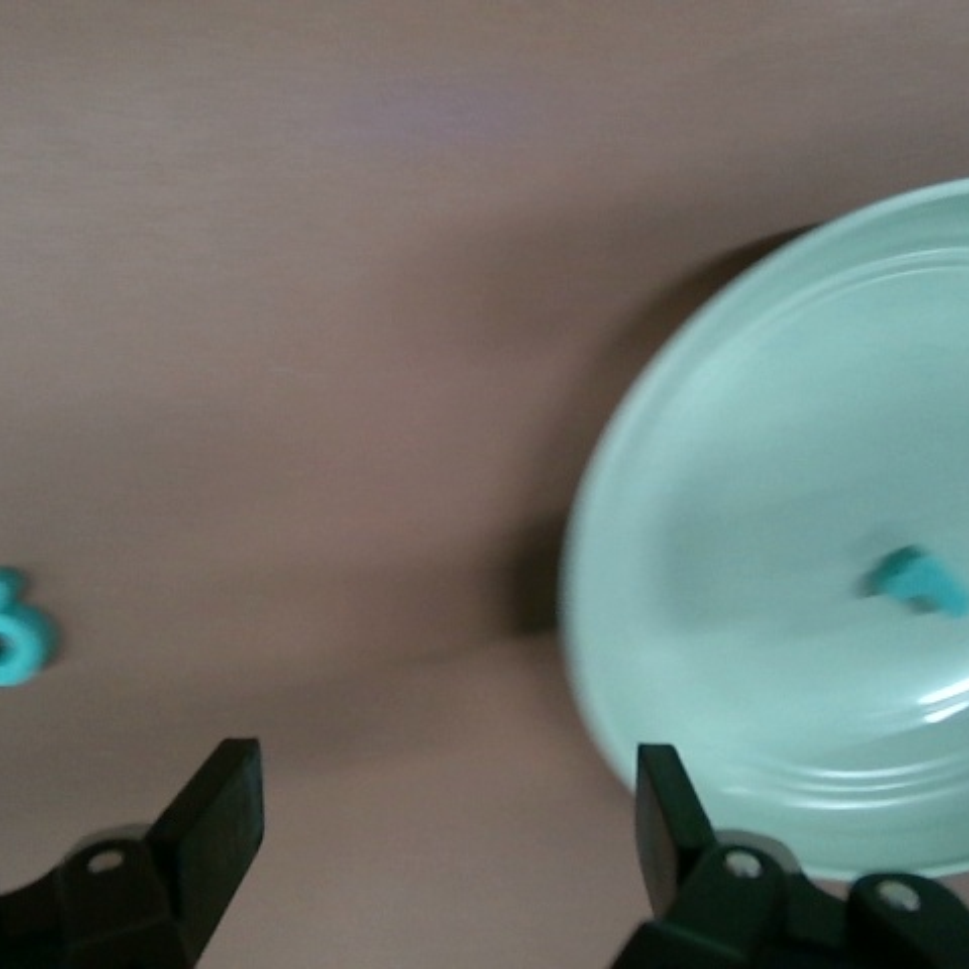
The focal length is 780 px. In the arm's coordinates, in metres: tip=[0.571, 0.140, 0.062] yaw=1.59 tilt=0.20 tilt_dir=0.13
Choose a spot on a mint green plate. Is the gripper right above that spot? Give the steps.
Mint green plate: at (925, 372)
Where the gripper would land: (460, 620)
Gap right in the picture ≈ 0.124 m
Gap up in the picture ≈ 0.072 m
Picture right, in the arm's axes = (cos(yaw), sin(yaw)) = (cos(1.59), sin(1.59)) = (-0.019, 1.000)
Picture up, in the arm's axes = (-sin(yaw), cos(yaw)) = (-1.000, -0.019)
Move = gap right × picture right + gap up × picture up = 0.124 × (-0.019, 1.000) + 0.072 × (-1.000, -0.019) = (-0.074, 0.123) m
Goal = tip + move = (0.571, 0.140) + (-0.074, 0.123) = (0.497, 0.263) m
Distance to move = √((-0.074)² + 0.123²) = 0.144 m
Lined up (within 0.02 m)? 0.144 ≥ 0.02, so no
